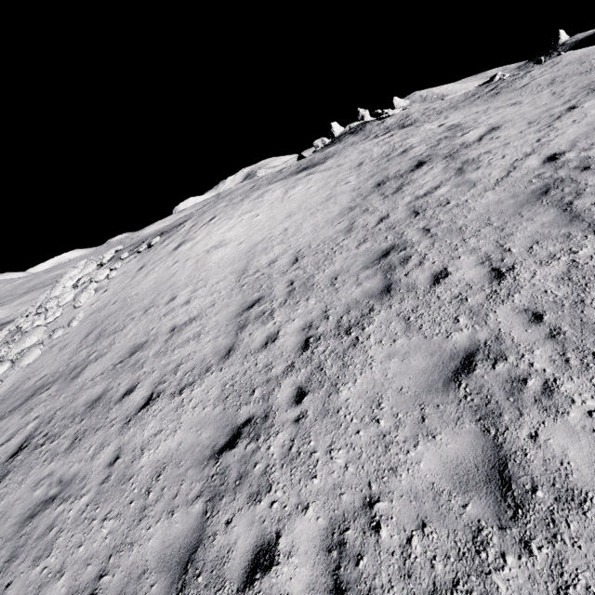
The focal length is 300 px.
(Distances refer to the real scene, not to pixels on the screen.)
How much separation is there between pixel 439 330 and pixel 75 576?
22.9 ft

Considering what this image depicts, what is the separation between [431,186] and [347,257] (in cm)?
474

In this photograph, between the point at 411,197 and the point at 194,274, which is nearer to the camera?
the point at 411,197

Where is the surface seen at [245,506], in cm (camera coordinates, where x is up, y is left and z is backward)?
(-300, 74, -428)

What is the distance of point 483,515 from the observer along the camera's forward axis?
316 cm

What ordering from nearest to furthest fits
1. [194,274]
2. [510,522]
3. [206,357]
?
[510,522] → [206,357] → [194,274]

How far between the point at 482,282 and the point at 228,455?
5769 millimetres

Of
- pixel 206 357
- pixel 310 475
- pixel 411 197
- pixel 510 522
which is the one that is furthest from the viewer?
pixel 411 197

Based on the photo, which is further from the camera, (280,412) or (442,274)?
(442,274)

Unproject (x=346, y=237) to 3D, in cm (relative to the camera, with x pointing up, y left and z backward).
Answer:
(201, -163, -996)

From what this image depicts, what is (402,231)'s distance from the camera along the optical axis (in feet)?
29.0

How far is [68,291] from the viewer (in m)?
16.7

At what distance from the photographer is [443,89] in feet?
229

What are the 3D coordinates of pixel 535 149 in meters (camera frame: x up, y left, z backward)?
(4.92, -7.92, -9.88)

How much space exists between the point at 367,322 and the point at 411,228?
13.3 feet

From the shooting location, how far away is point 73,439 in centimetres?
725

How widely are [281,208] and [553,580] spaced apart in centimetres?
1430

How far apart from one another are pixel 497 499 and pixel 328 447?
211cm

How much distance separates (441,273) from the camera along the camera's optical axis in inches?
260

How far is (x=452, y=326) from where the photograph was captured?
5301 millimetres

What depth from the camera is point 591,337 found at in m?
4.17

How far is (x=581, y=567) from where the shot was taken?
2.62 metres

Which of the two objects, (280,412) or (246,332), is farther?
(246,332)
